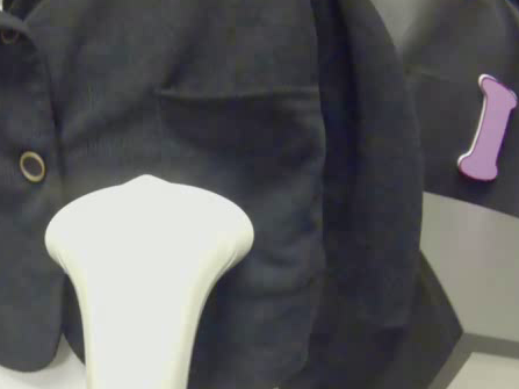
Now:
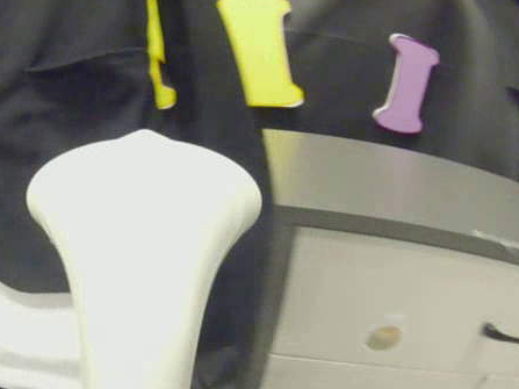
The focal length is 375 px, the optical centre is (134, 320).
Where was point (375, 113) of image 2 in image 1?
[459, 158]
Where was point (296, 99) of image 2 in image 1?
hidden
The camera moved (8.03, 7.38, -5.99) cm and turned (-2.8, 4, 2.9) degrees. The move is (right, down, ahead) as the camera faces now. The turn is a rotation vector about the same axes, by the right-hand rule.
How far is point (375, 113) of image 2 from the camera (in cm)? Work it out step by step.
Match in image 1: (459, 158)
Lens distortion: too large to triangulate
Depth: about 49.7 cm
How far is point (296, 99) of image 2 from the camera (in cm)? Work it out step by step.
Match in image 1: hidden, so can't triangulate
Depth: about 52.6 cm
